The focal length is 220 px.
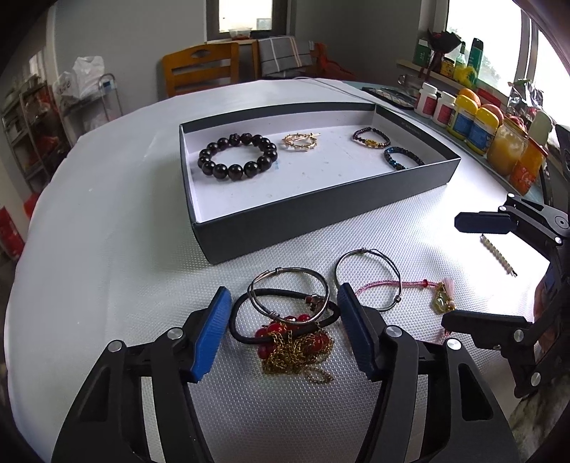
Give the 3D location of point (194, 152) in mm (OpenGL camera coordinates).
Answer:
(-106, 97, -229)

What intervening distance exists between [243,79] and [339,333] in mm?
1270

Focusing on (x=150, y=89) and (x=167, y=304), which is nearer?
(x=167, y=304)

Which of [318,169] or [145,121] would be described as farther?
[145,121]

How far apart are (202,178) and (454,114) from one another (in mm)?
549

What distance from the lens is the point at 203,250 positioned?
0.406 ft

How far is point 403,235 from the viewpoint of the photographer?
16.3 cm

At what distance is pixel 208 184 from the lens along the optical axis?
191 mm

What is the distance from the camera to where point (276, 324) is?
10.4cm

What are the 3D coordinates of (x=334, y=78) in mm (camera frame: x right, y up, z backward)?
(276, 875, -972)

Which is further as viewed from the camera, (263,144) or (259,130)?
(259,130)

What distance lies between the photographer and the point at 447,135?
360 millimetres

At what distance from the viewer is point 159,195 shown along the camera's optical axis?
186 millimetres

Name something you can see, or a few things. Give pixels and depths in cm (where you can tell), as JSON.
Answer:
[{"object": "purple bracelet", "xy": [370, 138]}, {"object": "dark tray", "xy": [320, 217], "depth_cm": 15.0}, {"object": "black bead bracelet", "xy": [236, 157]}, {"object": "silver bangle", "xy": [367, 278]}, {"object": "blue bracelet", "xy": [402, 159]}, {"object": "pearl hair clip", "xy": [498, 254]}]

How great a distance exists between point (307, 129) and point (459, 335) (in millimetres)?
289

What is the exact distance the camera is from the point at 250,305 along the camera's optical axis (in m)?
0.125

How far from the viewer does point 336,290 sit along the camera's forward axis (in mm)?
132

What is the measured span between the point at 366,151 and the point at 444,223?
0.129m
